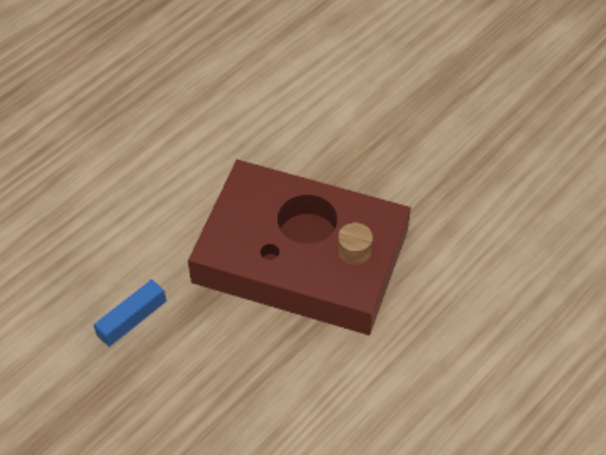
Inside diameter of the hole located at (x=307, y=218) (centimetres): 4.9 cm
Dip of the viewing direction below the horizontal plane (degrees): 55 degrees
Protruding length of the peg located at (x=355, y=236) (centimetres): 1.9 cm
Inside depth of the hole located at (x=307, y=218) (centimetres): 2.7 cm
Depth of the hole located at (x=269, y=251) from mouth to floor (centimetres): 1.5 cm
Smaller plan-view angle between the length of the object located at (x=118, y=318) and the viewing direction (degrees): 45 degrees
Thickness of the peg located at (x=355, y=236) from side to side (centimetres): 2.6 cm
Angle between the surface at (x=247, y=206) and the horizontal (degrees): 0 degrees
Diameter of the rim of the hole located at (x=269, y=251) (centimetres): 1.5 cm
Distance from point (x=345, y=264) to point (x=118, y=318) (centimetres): 18.0 cm
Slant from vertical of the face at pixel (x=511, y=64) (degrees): 90 degrees
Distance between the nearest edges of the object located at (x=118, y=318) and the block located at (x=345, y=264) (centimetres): 2.6 cm
